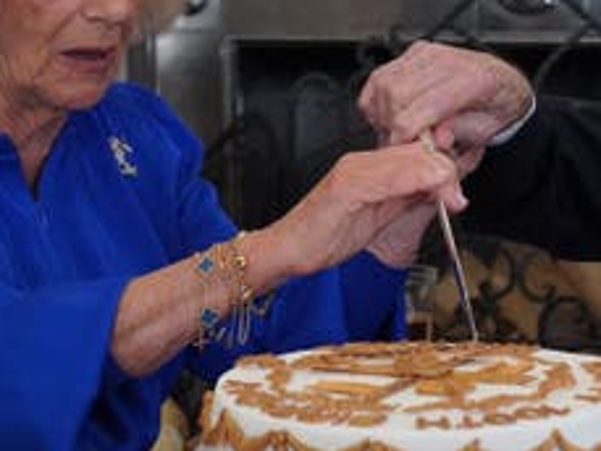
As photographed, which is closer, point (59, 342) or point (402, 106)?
point (59, 342)

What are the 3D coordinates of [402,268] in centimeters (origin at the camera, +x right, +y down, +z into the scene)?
(10, 4, 186)

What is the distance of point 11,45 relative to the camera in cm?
176

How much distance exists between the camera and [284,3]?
4035 mm

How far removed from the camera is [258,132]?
4.04 meters

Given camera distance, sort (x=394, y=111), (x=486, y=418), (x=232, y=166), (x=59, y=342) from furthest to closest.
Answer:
(x=232, y=166) > (x=394, y=111) > (x=59, y=342) > (x=486, y=418)

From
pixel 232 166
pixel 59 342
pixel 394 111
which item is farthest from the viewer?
pixel 232 166

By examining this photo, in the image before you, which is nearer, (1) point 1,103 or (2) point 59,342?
(2) point 59,342

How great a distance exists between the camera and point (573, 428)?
117cm

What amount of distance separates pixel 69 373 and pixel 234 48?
273cm

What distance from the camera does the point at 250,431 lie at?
1201mm

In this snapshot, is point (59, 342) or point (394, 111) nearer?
point (59, 342)

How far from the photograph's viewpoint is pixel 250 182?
402 cm

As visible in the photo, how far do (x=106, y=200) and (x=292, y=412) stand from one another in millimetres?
693

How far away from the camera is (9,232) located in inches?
68.0

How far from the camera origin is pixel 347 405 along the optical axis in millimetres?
1203

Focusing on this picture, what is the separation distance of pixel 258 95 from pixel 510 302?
34.6 inches

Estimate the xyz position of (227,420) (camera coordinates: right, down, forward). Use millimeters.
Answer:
(-48, 129, 1230)

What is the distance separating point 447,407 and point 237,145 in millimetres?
2880

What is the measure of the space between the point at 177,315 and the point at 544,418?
0.39 m

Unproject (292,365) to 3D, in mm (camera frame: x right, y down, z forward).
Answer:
(-6, 102, 1347)

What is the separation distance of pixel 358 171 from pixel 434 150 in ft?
0.62

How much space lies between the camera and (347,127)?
3949mm
